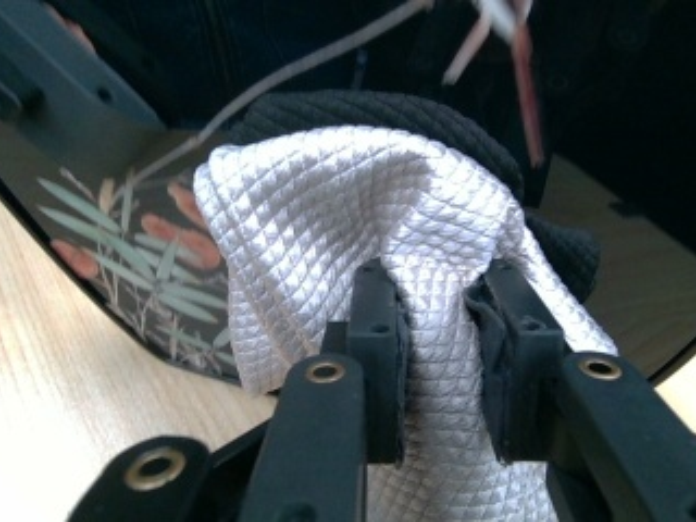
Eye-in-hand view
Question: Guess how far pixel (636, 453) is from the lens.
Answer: 50mm

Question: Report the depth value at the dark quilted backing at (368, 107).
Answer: 78mm

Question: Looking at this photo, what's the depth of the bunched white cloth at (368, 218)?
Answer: 90mm

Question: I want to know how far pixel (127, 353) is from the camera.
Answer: 181mm

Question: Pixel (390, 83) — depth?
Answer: 91mm

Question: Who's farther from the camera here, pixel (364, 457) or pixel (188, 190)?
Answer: pixel (188, 190)

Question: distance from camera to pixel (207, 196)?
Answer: 87mm

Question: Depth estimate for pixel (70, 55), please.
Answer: 94mm

